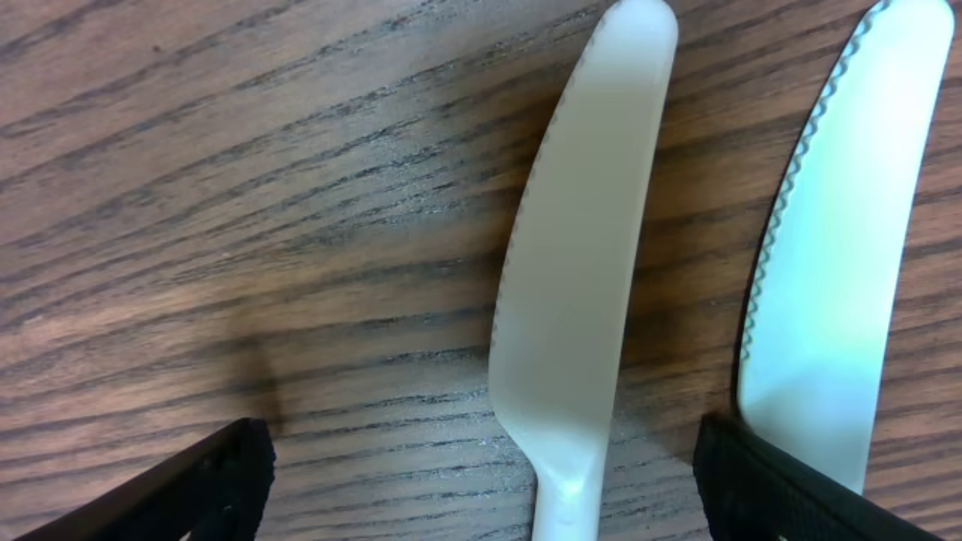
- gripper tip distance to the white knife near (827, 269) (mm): 70
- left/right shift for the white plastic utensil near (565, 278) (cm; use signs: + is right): +1.6
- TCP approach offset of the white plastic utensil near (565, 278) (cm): 0.6
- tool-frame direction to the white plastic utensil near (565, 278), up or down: up
